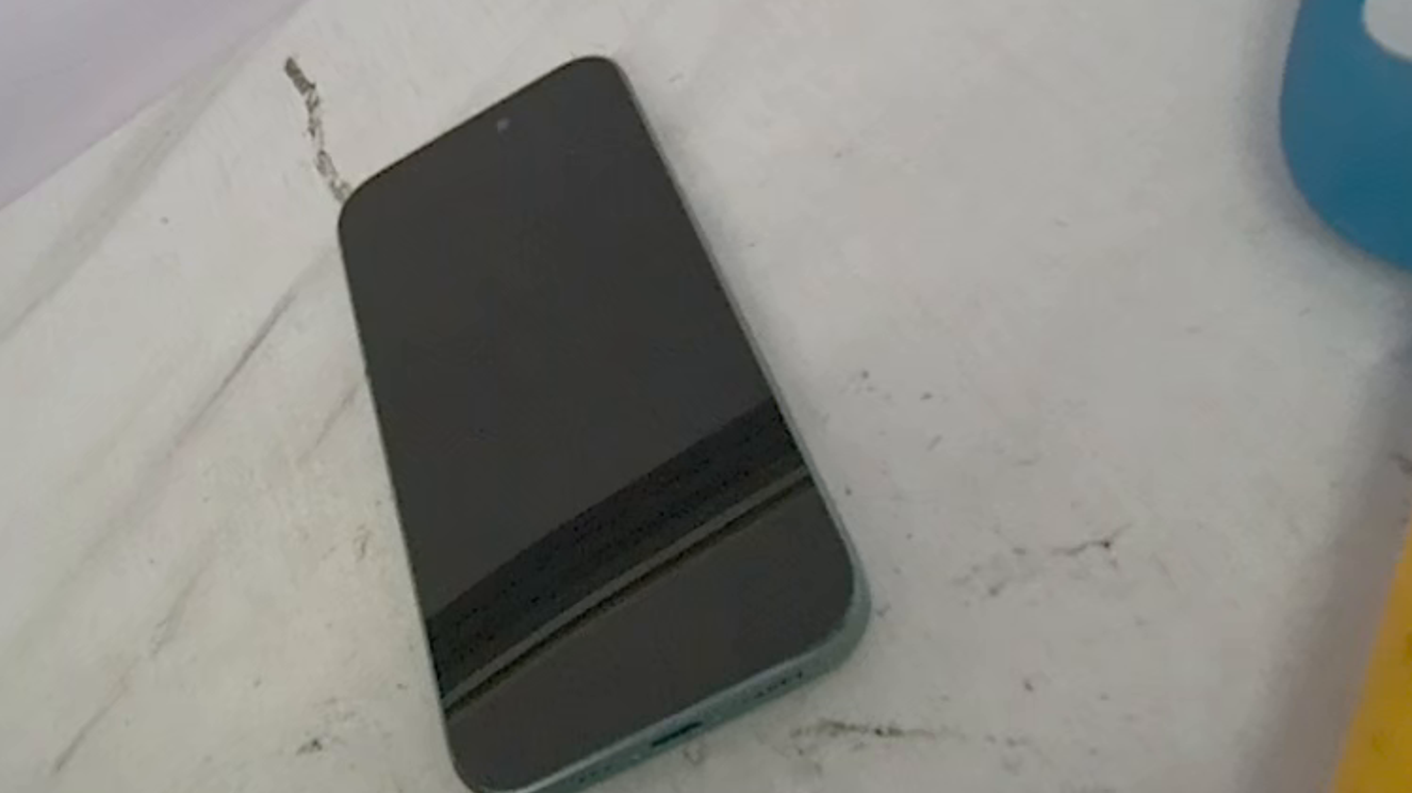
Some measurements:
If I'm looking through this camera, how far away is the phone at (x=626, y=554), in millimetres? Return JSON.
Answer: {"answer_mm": 212}
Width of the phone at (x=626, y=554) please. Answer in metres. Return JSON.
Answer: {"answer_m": 0.070}
